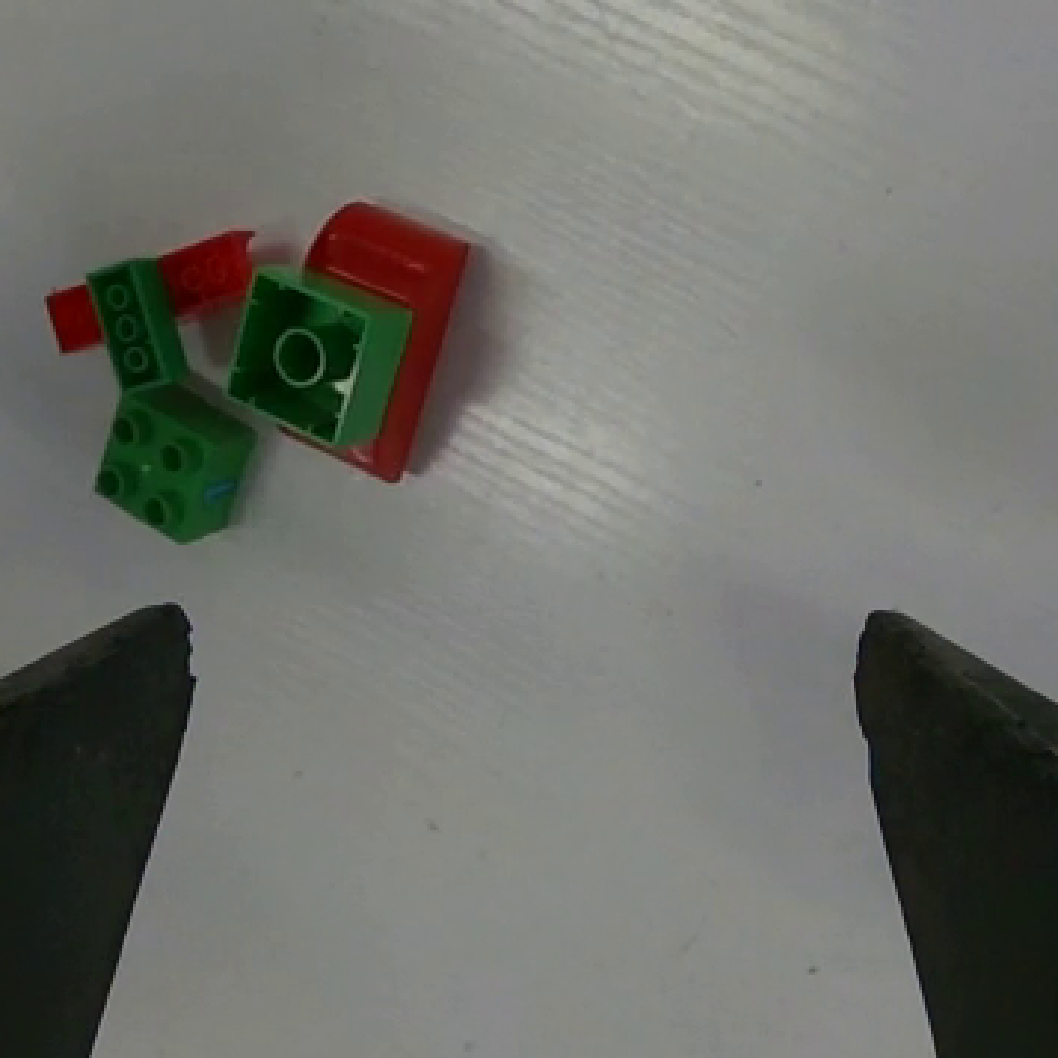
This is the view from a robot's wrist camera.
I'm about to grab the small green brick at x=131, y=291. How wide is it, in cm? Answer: 1.8 cm
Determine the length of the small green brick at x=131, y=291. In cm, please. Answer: 3.1 cm
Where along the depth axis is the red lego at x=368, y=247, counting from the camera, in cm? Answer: 27.1 cm
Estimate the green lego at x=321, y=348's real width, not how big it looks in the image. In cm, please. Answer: 3.6 cm
